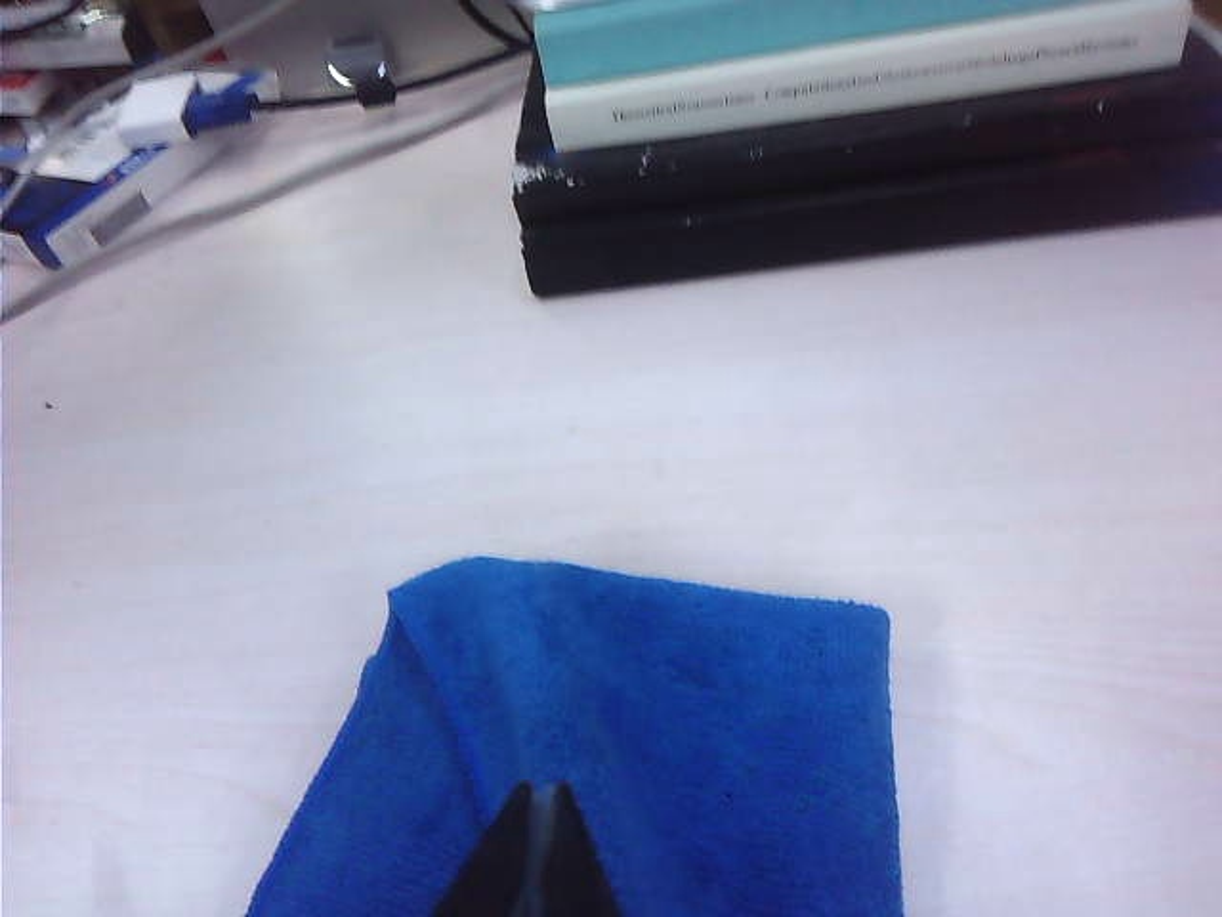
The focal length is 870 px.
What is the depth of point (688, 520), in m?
0.29
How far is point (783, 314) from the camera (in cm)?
35.6
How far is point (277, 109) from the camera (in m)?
0.54
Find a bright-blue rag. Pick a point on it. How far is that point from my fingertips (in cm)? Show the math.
Where the fingertips would meet: at (540, 794), depth ≈ 9.6 cm
Bright-blue rag: at (715, 721), depth ≈ 21.1 cm
Forward = object depth - fingertip depth = 21.1 - 9.6 = 11.5 cm
Right of the fingertips ≈ 3.1 cm
Down from the fingertips ≈ 2.7 cm
Total distance = sqrt(forward^2 + right^2 + down^2) = sqrt(11.5^2 + 3.1^2 + 2.7^2) = 12.2 cm
